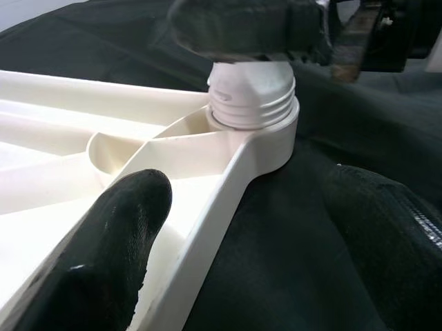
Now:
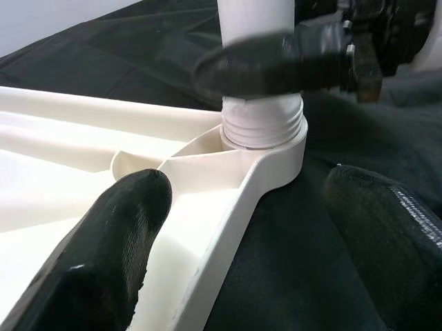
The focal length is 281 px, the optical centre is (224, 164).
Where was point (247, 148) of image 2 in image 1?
[234, 129]
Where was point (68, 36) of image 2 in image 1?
[55, 18]
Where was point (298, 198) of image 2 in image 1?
[292, 186]
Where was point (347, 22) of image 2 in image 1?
out of view
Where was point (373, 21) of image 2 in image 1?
out of view
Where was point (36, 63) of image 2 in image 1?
[18, 43]
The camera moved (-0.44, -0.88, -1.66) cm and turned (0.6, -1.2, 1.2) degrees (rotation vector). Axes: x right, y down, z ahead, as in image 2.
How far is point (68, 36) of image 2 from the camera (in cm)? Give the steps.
Match in image 1: (55, 18)
Lens distortion: small
Corrected for the turn = (55, 18) rotated by (-0.6, 1.2, -1.2) degrees = (61, 27)
Parallax in y = 27 - 36 = -9 px, too small to triangulate
Estimated depth ≈ 50.2 cm
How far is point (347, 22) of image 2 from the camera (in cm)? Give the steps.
Match in image 1: out of view, so can't triangulate
Estimated depth ≈ 11.2 cm
